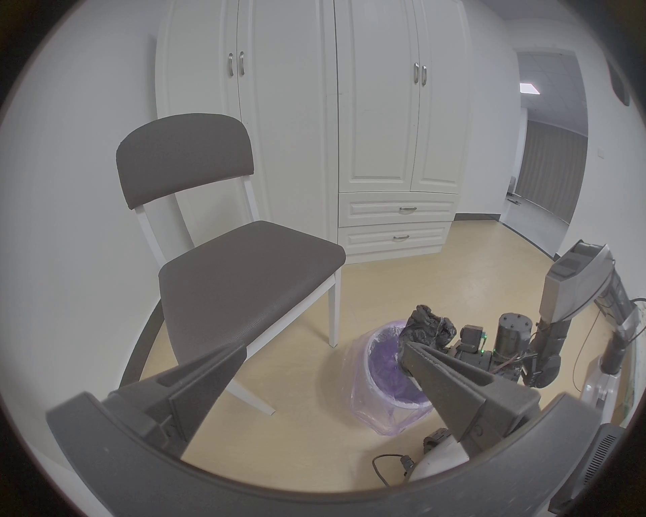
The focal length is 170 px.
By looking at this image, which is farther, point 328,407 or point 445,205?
point 445,205

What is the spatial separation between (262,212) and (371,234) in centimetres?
59.7

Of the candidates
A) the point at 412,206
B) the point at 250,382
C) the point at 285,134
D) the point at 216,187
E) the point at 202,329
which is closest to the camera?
the point at 202,329

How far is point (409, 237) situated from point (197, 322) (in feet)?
3.634

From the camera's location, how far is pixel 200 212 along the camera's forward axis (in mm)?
729

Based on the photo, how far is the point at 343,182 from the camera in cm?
77.3

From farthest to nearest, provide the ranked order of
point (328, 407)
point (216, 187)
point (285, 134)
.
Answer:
point (216, 187), point (285, 134), point (328, 407)

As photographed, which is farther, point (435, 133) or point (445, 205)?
point (445, 205)

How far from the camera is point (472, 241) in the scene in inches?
50.60

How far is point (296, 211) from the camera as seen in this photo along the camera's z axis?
826 mm

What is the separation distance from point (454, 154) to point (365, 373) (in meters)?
1.128

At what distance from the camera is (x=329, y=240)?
3.114 feet

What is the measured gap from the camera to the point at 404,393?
357 millimetres

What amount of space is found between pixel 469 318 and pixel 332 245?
0.814 meters

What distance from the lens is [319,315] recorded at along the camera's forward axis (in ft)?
2.529

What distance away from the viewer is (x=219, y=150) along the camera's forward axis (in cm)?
40.0

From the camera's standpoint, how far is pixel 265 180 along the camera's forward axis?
0.715 meters

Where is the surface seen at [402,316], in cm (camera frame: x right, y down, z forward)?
(36.9, 26.3, 73.9)

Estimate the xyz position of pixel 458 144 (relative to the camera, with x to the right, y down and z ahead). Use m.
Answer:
(0.755, -0.643, 0.701)

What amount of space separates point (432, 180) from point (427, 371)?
1.061 metres

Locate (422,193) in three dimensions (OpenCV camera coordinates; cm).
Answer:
(54.9, -36.7, 84.9)

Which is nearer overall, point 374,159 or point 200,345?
point 200,345

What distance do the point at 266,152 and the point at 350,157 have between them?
36.6cm
